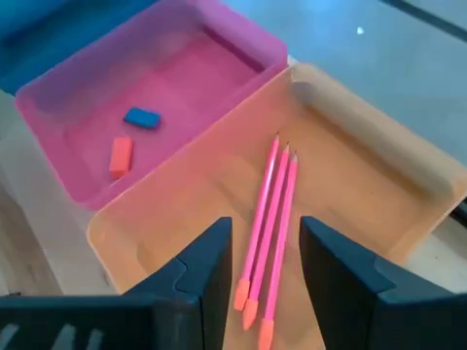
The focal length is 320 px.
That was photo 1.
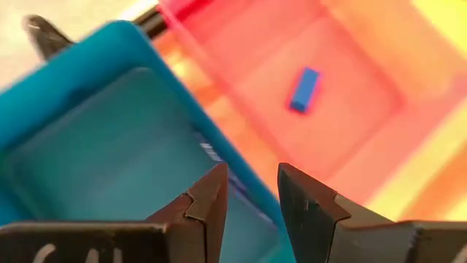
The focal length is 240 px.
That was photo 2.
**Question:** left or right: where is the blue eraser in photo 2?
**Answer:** right

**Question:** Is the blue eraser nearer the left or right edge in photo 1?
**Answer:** left

